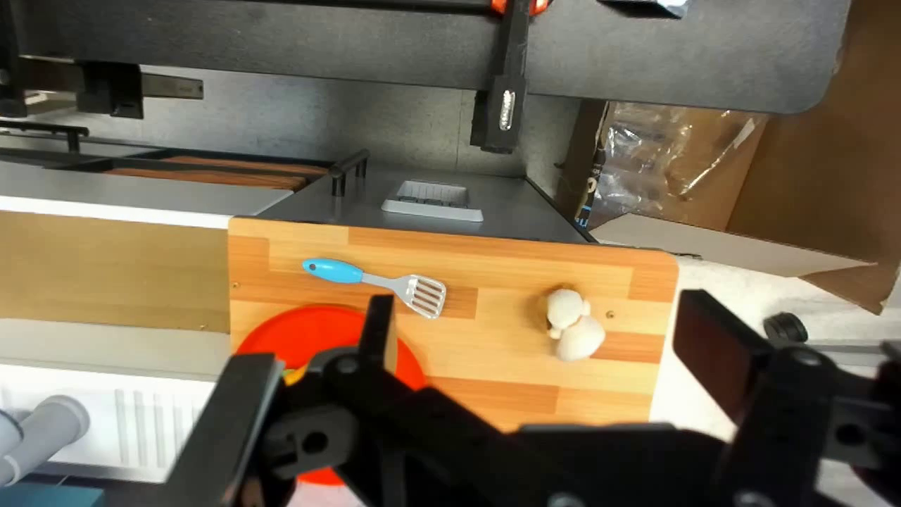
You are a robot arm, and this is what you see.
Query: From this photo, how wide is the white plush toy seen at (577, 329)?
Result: 3.9cm
